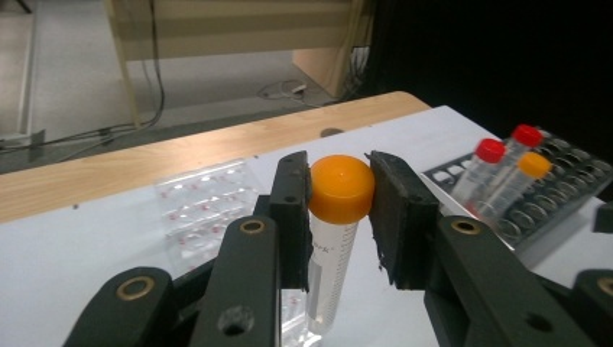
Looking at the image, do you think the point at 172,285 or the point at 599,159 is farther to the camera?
the point at 599,159

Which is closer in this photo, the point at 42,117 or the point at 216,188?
the point at 216,188

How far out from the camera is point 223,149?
0.442 metres

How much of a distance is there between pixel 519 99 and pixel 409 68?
0.483 m

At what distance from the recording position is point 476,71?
108.1cm

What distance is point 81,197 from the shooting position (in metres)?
0.347

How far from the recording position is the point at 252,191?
0.864 feet

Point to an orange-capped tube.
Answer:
(333, 239)

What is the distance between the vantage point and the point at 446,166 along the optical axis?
32.5 cm

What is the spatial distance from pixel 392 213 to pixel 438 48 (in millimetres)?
1303

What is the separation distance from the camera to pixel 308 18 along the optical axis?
5.242 ft

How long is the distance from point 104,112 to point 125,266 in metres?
1.636

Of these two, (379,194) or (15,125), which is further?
(15,125)

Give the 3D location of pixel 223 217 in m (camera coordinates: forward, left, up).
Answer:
(0.240, 0.063, -0.034)

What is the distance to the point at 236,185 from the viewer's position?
26.6 centimetres

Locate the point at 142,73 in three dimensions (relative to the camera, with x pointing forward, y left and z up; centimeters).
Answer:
(189.9, 99.8, 61.3)

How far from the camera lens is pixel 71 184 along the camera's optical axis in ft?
1.177

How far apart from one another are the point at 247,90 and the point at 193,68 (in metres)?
0.455
